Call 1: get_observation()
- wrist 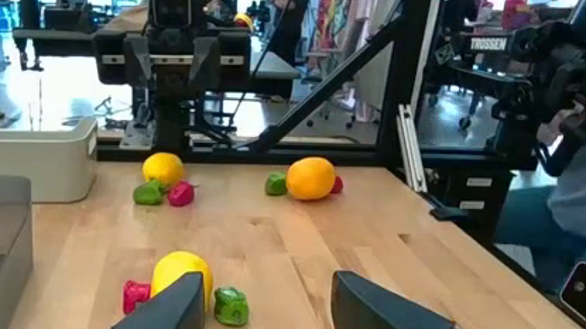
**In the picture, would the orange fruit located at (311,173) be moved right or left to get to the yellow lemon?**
left

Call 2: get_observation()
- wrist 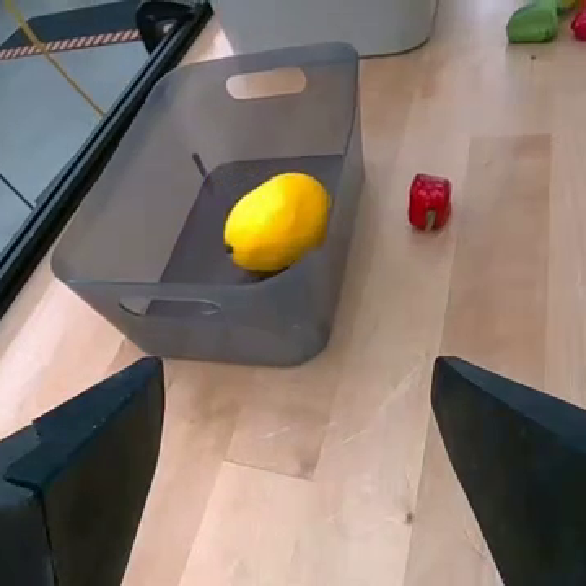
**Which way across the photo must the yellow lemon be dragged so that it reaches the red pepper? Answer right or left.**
right

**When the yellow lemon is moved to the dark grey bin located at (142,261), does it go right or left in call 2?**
left

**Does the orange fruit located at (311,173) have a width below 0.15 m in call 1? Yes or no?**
Yes.

